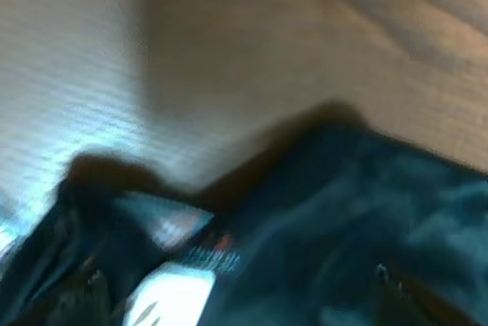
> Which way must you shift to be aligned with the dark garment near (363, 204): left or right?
right
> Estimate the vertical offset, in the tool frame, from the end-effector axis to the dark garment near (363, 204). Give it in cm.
down 3.0 cm
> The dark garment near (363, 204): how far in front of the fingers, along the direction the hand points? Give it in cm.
7.4 cm
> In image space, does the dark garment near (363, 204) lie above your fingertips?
yes
